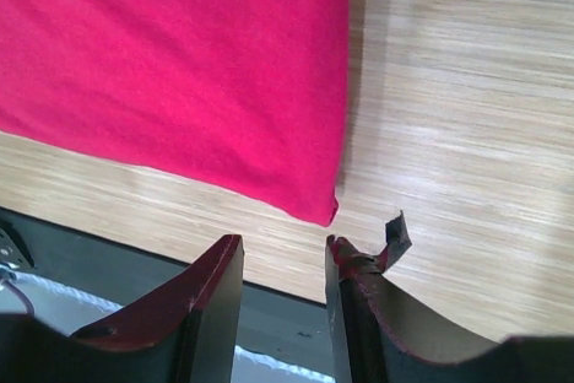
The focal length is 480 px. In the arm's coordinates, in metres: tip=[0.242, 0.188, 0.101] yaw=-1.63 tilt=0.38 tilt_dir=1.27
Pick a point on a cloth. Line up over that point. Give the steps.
Cloth: pixel (162, 31)
Spot straight below the gripper: (361, 90)
Gap right in the image ≈ -0.089 m
Gap up in the image ≈ 0.017 m
Image right, in the arm's axes = (cos(yaw), sin(yaw)) = (cos(-1.63), sin(-1.63)) = (-0.059, -0.998)
Image up, in the arm's axes = (-sin(yaw), cos(yaw)) = (0.998, -0.059)
Move = gap right × image right + gap up × image up = -0.089 × (-0.059, -0.998) + 0.017 × (0.998, -0.059) = (0.022, 0.088) m
New position = tip + move = (0.242, 0.188) + (0.022, 0.088) = (0.264, 0.276) m
Distance to move = √(0.022² + 0.088²) = 0.091 m
Lined up to begin with (within 0.02 m)? 0.091 ≥ 0.02, so no
